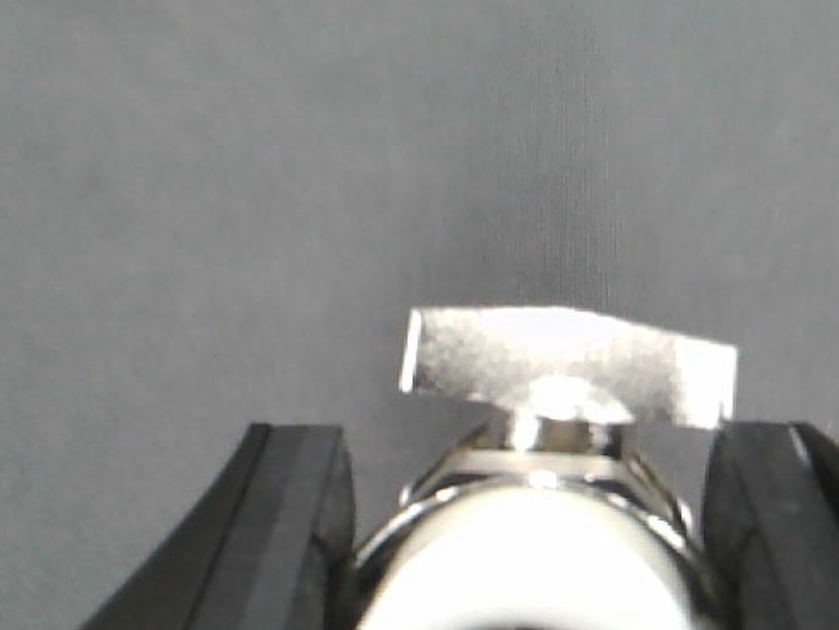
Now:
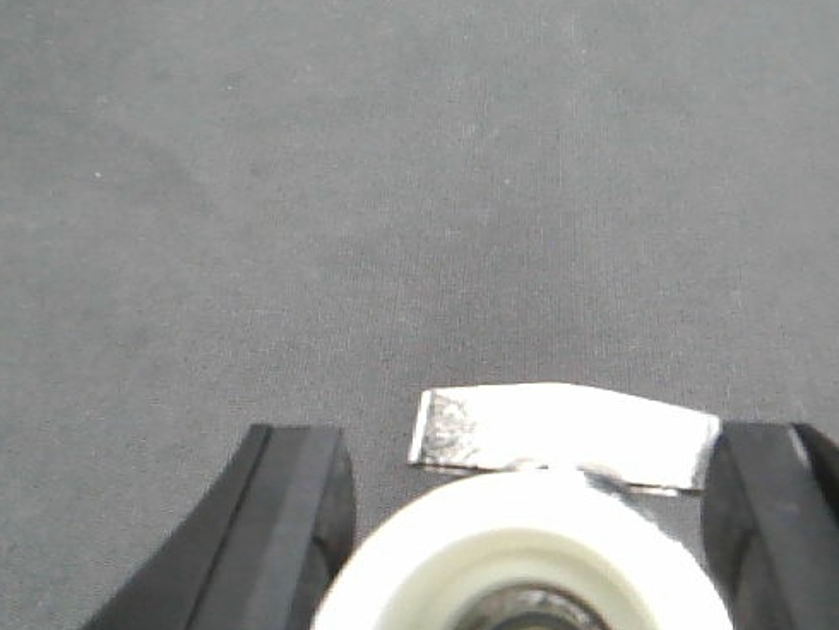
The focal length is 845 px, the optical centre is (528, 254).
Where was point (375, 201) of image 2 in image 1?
[356, 8]
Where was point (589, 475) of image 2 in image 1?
moved
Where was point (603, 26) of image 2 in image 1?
out of view
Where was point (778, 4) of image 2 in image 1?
out of view
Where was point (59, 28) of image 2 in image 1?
out of view
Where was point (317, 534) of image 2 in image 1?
on the gripper
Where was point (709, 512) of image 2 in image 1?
on the gripper
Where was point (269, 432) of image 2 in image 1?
on the gripper
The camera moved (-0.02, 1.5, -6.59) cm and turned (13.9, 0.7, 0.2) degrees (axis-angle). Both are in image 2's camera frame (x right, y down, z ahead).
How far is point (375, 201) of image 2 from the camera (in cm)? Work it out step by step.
Match in image 1: (356, 8)
Lens distortion: small
Corrected for the turn = (356, 8) rotated by (-13.9, -0.7, -0.2) degrees = (352, 220)
Shift in x = 352 - 375 = -23 px
Pixels from centre = 352 - 528 = -176 px
Depth = (focal length * move right - pixels from centre * move ahead) / shift = (845 * (-0.02) - (-176) * (-6.59)) / (-23) = (-16.9 - 1159.84) / (-23) = -1176.74 / (-23) = 51.2 cm
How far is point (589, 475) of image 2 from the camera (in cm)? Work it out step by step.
Match in image 1: it moved, so can't triangulate
Depth ~ 11.3 cm
